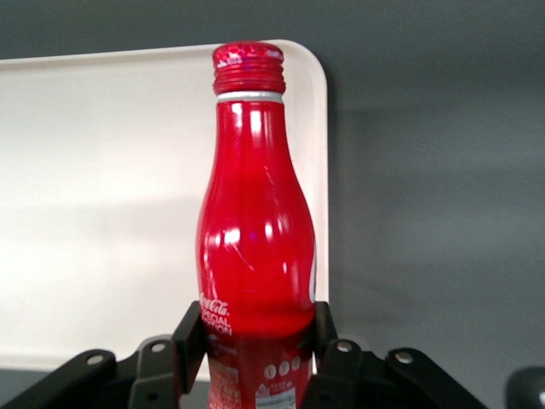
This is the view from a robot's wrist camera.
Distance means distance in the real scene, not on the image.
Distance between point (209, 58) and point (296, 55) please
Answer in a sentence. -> Measured in 3D, the distance from point (209, 58) to point (296, 55) is 66mm.
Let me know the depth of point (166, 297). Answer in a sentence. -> Point (166, 297) lies at roughly 275mm from the camera.
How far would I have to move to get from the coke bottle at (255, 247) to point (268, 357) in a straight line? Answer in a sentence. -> The distance separating the coke bottle at (255, 247) and point (268, 357) is roughly 40mm.
